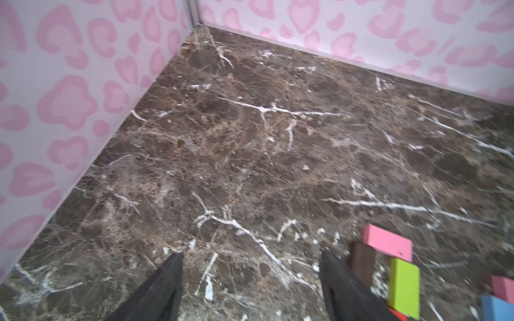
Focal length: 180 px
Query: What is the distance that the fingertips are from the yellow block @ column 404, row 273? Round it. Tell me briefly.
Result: The fingertips are 28 centimetres from the yellow block.
